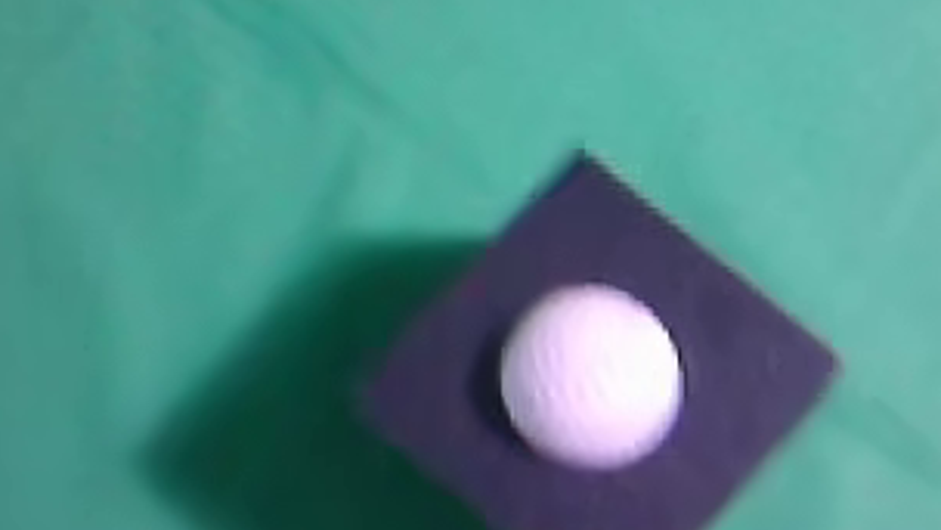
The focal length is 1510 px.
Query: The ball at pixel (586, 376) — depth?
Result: 35.8cm
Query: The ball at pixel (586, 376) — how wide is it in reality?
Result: 4.4cm
